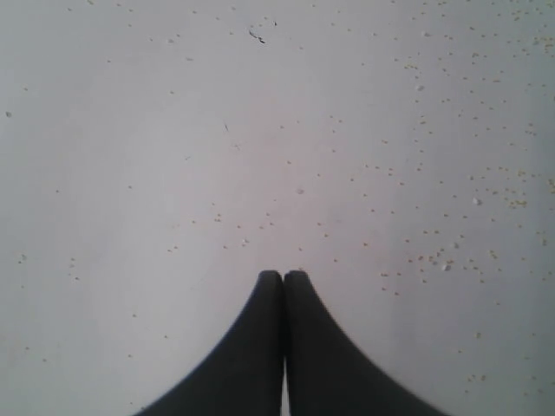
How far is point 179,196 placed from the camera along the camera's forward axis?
0.303m

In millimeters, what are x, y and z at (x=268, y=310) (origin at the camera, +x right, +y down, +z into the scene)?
(-2, 26, 92)

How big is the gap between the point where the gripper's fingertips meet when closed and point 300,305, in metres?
0.027

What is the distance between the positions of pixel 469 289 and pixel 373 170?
100 millimetres

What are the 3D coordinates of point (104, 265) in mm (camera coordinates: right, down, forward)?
(-121, 54, 302)

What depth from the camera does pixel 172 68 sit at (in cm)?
31.4

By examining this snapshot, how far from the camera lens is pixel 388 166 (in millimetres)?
296

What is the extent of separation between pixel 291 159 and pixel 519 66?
169mm

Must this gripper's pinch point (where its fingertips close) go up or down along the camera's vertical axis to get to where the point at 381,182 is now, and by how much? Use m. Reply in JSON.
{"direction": "up", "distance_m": 0.036}

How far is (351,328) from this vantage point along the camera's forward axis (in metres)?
0.286

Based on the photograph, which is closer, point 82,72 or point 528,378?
point 528,378

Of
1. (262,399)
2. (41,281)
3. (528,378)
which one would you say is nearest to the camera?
(262,399)

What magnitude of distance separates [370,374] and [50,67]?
333mm

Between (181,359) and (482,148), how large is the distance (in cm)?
25.0

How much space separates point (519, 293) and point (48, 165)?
335mm

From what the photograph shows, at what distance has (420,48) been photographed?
30.4 cm

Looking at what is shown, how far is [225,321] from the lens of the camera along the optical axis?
293 mm

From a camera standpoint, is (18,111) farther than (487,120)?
Yes

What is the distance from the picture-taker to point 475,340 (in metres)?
0.280

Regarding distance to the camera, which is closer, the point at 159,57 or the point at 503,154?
the point at 503,154

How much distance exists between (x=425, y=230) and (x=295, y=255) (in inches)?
3.52

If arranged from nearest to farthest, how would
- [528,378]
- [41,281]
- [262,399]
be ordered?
[262,399]
[528,378]
[41,281]

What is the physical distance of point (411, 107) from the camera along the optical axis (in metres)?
0.300

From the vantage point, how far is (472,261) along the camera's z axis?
0.285m

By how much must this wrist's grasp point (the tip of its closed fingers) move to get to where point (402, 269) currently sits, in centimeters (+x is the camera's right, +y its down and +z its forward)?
(8.3, 2.3, 16.8)

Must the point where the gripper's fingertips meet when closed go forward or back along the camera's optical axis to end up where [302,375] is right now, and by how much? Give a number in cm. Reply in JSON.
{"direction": "back", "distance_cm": 5.0}

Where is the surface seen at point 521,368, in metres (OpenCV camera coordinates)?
(0.157, 0.115, 0.276)
